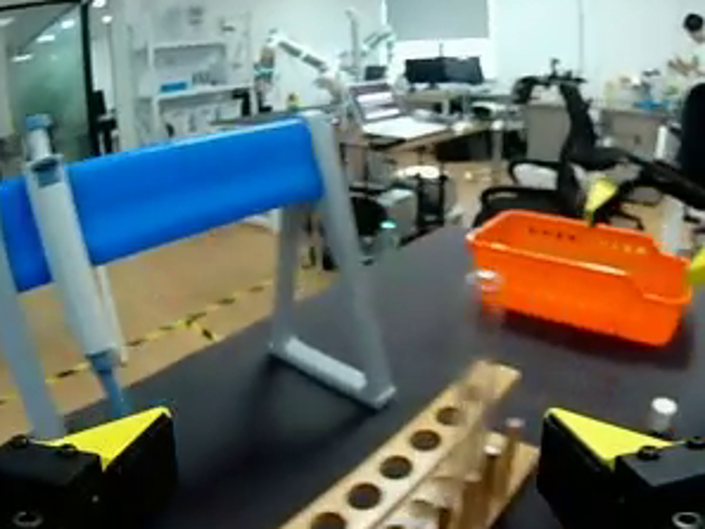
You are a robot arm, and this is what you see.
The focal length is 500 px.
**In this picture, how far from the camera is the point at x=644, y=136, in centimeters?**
324.1

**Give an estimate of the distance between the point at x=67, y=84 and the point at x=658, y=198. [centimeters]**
608.2

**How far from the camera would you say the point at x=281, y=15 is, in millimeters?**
5035

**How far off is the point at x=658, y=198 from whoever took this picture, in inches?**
139.1

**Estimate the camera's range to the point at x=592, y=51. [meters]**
4.431

